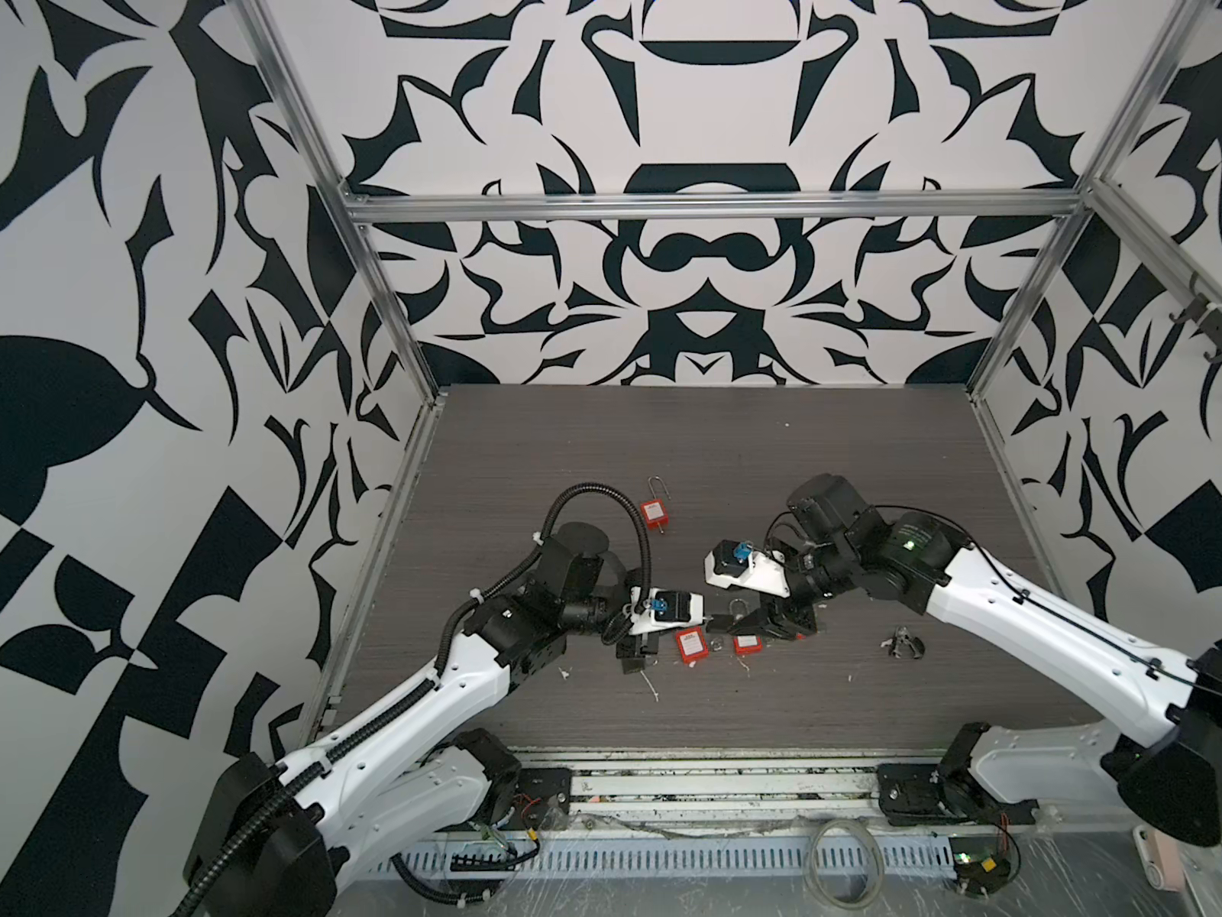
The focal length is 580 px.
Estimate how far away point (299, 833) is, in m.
0.393
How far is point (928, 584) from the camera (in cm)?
50.4
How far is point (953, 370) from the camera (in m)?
1.263
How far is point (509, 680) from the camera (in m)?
0.552
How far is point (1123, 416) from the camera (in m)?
0.883
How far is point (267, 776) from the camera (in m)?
0.417
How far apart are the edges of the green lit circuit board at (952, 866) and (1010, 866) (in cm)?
6.7
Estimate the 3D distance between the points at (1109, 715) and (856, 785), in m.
0.416
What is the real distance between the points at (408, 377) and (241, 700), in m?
0.668
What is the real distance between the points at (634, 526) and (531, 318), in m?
0.702
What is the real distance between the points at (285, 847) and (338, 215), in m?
0.916
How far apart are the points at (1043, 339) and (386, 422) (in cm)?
126.4
